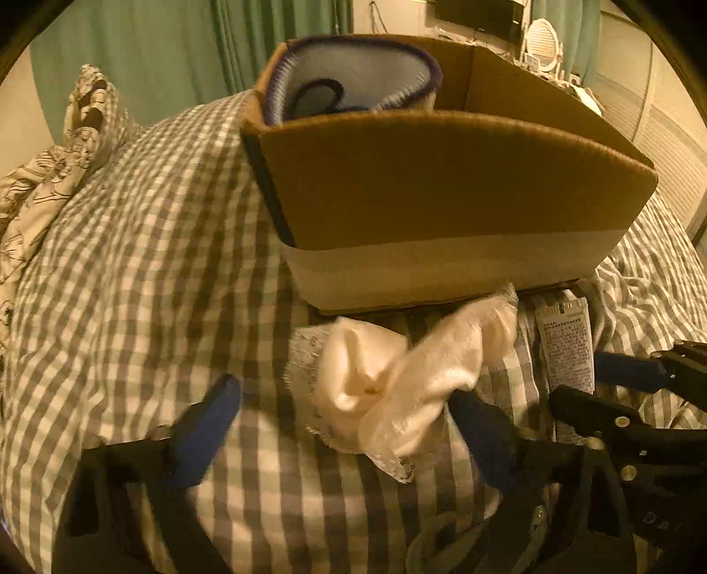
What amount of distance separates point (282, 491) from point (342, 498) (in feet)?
0.088

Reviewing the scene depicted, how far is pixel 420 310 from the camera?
5.56 inches

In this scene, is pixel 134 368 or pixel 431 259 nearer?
pixel 431 259

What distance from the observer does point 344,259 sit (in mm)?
90

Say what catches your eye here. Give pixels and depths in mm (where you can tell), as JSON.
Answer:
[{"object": "cardboard box", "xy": [442, 194], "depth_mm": 68}, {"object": "crumpled white cloth", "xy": [398, 389], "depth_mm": 90}, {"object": "blue-edged cloth", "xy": [354, 84]}]

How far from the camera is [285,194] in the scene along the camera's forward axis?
0.065 meters

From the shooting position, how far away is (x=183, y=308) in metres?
0.148

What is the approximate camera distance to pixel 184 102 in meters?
0.914

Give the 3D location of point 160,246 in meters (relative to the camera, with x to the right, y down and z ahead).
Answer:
(-0.137, -0.041, 0.168)

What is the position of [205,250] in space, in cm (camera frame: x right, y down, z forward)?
(-9.7, -3.6, 17.3)

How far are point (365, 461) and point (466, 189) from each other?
115 mm

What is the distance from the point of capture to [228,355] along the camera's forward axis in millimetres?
136

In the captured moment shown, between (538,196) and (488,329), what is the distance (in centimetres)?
5.2

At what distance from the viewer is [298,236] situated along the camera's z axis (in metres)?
0.079

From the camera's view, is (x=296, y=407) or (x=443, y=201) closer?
(x=443, y=201)

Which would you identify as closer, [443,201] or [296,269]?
[443,201]

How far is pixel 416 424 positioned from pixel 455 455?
42 millimetres

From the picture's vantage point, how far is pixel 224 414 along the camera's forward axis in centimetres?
8.9
